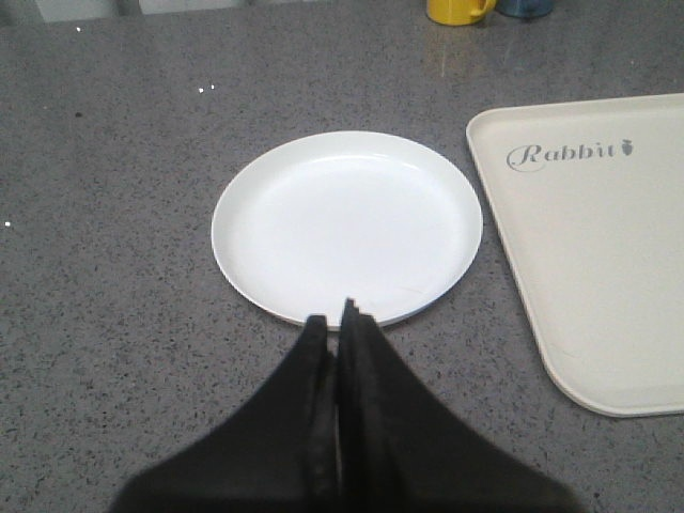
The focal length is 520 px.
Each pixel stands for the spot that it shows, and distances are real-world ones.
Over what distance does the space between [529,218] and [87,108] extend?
41.6 cm

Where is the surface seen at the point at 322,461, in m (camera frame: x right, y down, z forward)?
(-0.003, 0.030, 0.069)

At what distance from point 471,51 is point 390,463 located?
53.1 centimetres

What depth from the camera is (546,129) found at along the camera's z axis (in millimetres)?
435

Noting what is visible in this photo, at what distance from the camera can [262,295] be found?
331 millimetres

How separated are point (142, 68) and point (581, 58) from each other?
1.456 feet

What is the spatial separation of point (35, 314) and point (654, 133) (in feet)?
1.548

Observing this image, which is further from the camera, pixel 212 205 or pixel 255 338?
pixel 212 205

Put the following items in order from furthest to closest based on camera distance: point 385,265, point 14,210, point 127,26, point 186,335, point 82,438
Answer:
point 127,26 → point 14,210 → point 385,265 → point 186,335 → point 82,438

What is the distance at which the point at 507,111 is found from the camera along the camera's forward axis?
43.9 cm

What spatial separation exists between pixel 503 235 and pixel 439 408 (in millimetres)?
284

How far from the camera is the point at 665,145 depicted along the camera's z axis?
1.340 feet

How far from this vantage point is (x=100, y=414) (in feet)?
0.957

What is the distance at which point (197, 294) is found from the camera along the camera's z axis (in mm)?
346

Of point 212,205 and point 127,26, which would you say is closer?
point 212,205

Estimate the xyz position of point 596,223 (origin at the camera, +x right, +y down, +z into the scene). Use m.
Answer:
(0.172, -0.006, 0.358)

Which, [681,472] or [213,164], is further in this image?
[213,164]

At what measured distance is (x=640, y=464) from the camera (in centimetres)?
25.7

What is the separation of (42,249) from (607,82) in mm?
491

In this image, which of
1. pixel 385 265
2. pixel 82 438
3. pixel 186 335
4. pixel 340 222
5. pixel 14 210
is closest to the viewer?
pixel 82 438

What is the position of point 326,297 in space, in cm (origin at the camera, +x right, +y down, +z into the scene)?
(-1.1, 4.2, 33.5)

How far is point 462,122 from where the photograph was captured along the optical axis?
45.5 cm

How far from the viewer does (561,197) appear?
0.380m
